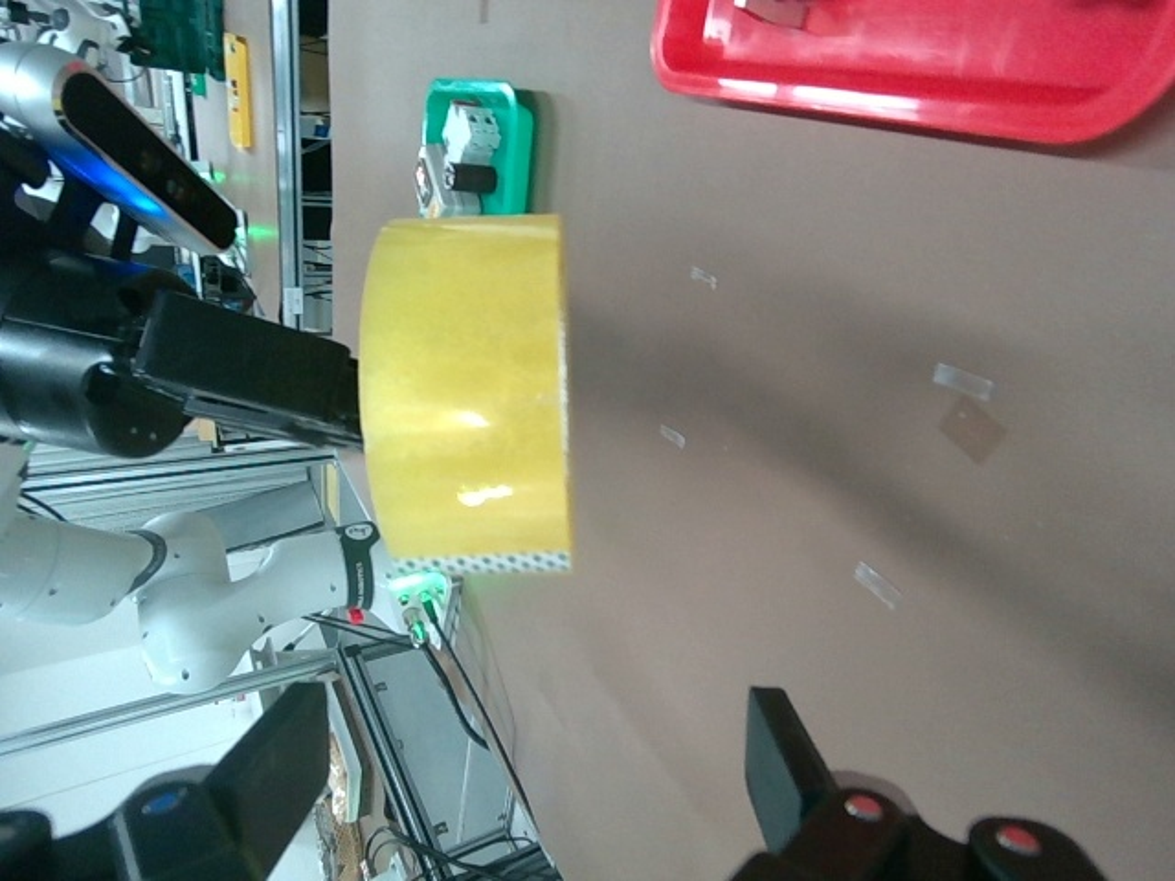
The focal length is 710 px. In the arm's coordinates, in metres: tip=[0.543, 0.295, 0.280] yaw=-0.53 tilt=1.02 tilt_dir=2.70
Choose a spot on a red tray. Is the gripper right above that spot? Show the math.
Red tray: pixel (1047, 72)
Going straight down, the gripper lands at: (1109, 505)
Offset right in the picture ≈ -0.043 m
Offset up in the picture ≈ 0.189 m
Picture right, in the arm's axes = (cos(yaw), sin(yaw)) = (cos(-0.53), sin(-0.53)) = (0.863, -0.506)
Picture up, in the arm's axes = (-sin(yaw), cos(yaw)) = (0.506, 0.863)
Move = offset right × picture right + offset up × picture up = -0.043 × (0.863, -0.506) + 0.189 × (0.506, 0.863) = (0.059, 0.185) m
Goal = tip + move = (0.543, 0.295) + (0.059, 0.185) = (0.602, 0.480) m
Distance to move = √(0.059² + 0.185²) = 0.194 m
Lined up (within 0.02 m)? 0.194 ≥ 0.02, so no
